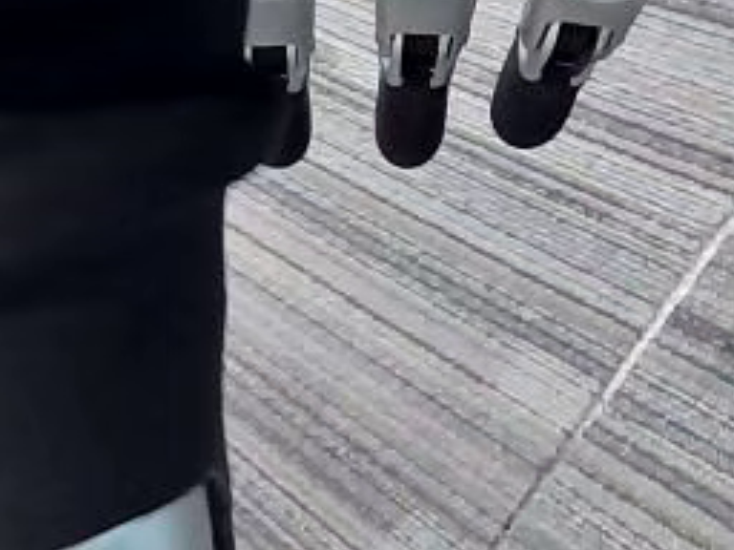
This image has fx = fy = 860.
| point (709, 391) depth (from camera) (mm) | 437 |
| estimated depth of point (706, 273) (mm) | 459 |
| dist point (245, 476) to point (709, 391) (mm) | 263 |
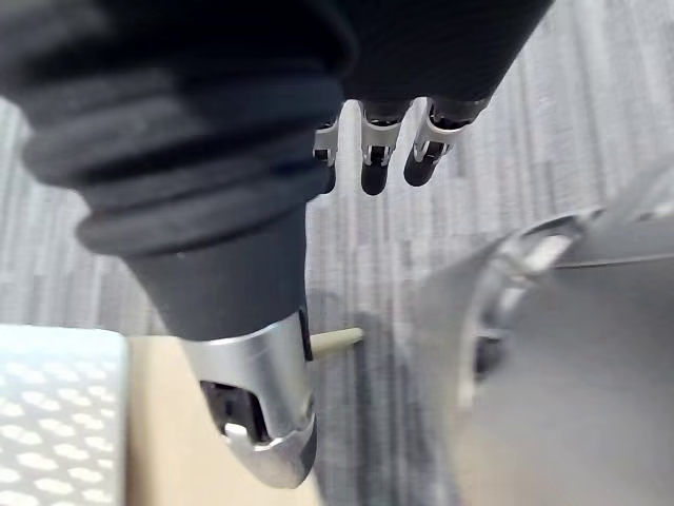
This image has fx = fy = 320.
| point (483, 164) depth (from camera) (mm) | 564 |
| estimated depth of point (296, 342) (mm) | 66 |
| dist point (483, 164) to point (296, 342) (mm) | 604 |
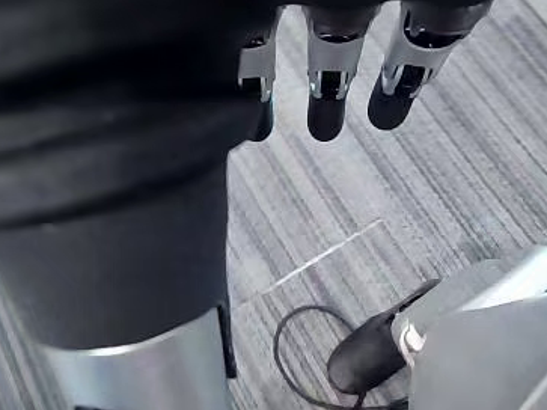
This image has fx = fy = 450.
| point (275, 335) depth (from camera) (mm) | 597 |
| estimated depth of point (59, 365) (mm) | 59 |
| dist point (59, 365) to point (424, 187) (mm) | 605 |
